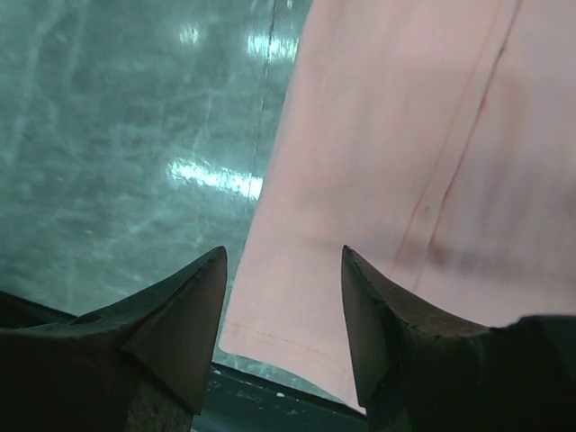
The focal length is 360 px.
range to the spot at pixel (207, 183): 237 mm.
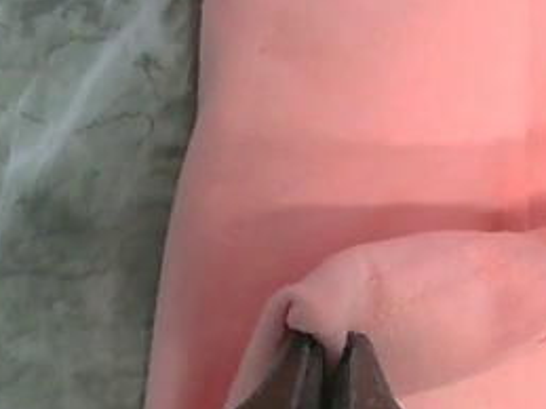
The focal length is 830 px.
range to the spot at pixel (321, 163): 184 mm.
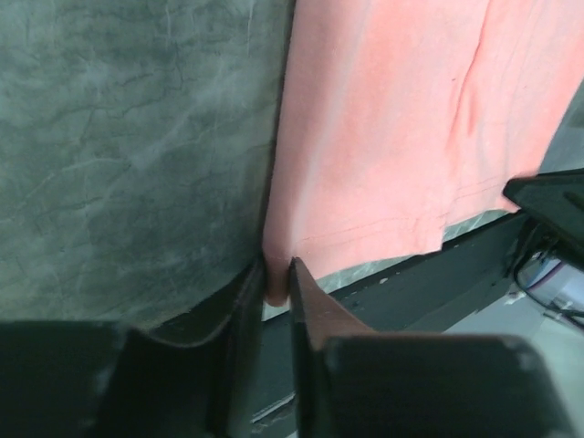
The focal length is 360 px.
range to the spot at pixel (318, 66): 113 mm.
